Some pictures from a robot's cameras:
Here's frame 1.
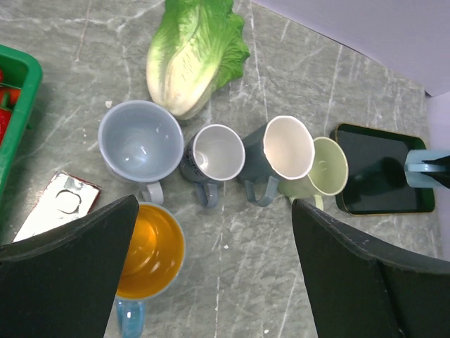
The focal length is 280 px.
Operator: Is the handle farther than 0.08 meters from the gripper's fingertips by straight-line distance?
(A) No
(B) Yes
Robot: B
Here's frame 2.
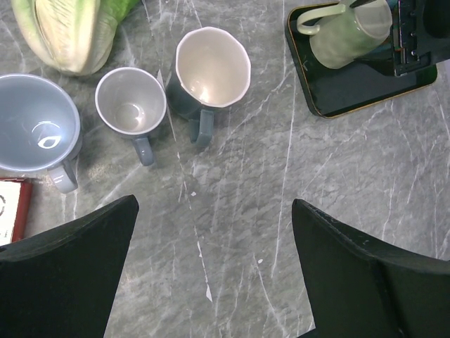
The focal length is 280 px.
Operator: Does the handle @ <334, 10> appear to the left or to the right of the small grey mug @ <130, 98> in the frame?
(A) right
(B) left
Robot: A
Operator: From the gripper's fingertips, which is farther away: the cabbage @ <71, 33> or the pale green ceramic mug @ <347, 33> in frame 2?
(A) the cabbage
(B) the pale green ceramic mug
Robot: B
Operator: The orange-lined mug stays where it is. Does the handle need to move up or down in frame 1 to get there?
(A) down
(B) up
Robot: B
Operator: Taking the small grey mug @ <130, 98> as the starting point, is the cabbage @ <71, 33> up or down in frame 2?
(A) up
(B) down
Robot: A
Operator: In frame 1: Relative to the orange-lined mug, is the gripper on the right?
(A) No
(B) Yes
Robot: B
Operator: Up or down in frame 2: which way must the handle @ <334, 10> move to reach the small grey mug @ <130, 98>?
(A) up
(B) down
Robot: B
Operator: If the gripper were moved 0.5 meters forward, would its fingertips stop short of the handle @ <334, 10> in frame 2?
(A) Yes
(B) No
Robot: B
